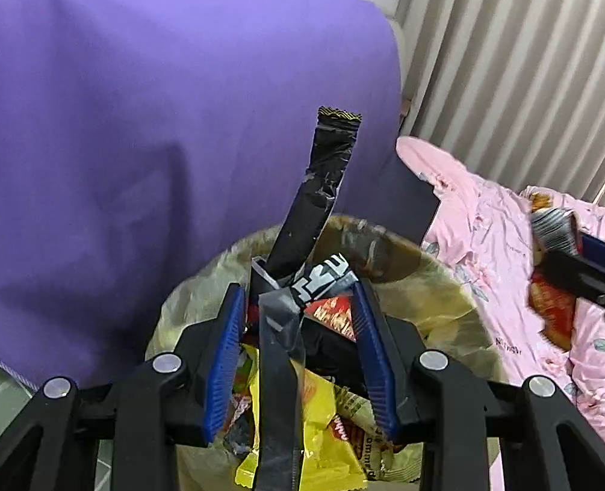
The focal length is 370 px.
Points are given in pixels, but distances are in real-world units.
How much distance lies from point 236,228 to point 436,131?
131.7 cm

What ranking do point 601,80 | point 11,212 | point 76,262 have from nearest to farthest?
1. point 11,212
2. point 76,262
3. point 601,80

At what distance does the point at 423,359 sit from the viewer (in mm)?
80

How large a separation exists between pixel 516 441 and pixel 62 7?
11.74 inches

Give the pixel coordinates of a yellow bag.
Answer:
(451, 302)

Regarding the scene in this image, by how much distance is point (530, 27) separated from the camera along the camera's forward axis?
1.019 m

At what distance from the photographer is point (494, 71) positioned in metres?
1.181

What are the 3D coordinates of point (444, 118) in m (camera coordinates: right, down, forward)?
(0.586, -0.510, 1.373)

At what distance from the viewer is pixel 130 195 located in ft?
0.815

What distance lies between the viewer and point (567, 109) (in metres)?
1.106

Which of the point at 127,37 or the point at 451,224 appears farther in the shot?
the point at 451,224

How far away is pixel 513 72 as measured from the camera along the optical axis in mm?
1145

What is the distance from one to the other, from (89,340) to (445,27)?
1.494 m

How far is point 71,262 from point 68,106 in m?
0.111

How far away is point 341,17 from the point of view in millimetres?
494

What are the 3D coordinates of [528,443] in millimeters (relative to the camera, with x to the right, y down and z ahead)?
(47, 43, 58)

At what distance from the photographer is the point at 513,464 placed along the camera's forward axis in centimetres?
6.2

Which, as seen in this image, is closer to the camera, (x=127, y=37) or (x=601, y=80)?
(x=127, y=37)

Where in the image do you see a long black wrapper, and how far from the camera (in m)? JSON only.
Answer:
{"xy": [315, 206], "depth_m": 0.131}
